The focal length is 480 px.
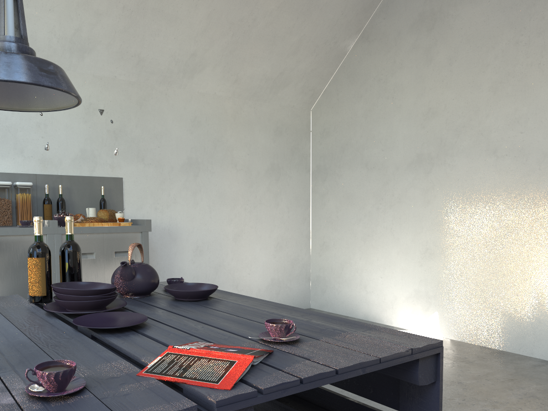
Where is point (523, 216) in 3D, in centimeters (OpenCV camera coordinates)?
(197, 10, 415)

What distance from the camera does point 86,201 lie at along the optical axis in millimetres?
4095

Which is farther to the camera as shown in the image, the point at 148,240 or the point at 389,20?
the point at 389,20

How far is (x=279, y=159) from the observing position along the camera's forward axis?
560cm

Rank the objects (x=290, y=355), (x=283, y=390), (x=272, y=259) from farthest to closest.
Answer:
(x=272, y=259), (x=290, y=355), (x=283, y=390)

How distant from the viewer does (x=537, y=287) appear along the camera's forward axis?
13.3ft

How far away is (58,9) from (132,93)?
0.97 meters

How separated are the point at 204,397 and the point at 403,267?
14.0 feet

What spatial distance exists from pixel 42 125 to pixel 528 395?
158 inches

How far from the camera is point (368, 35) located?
532 centimetres

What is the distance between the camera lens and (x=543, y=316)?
4013mm

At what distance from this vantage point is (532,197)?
4105mm

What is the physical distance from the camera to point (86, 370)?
1028 mm

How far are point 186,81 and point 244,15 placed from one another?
79 centimetres

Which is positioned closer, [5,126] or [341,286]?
[5,126]

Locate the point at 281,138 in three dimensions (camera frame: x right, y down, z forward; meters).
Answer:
(0.08, -0.75, 5.62)

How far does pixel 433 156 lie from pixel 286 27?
1837mm

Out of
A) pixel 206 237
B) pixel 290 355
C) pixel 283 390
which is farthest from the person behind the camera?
pixel 206 237

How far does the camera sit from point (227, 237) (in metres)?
5.10

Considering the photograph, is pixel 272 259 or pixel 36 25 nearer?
pixel 36 25

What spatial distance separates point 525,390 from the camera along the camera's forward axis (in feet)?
10.8

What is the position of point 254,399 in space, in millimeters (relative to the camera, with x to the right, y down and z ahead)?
(-43, 389, 949)

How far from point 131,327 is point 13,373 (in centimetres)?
49
